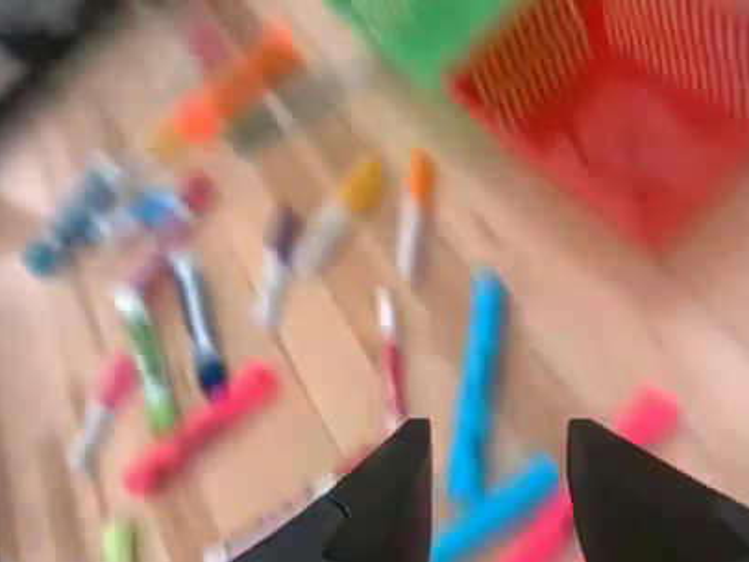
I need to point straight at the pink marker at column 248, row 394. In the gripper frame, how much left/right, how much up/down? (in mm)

131 millimeters left, 109 millimeters down.

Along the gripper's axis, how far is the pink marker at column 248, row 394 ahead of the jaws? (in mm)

239 millimeters.

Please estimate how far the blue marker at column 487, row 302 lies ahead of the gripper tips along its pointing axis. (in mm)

212 millimeters.

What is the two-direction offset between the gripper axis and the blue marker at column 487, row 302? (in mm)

13 millimeters right, 40 millimeters down.

